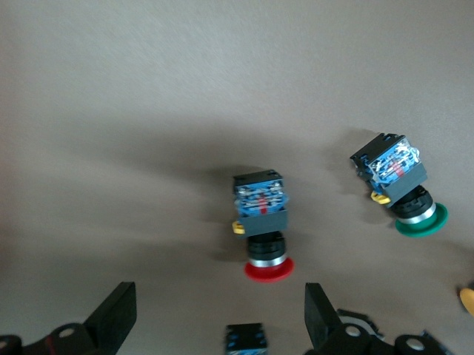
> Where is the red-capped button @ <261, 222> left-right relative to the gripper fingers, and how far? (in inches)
Right 1.0 in
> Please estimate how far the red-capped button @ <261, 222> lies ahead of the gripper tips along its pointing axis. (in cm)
3.9 cm
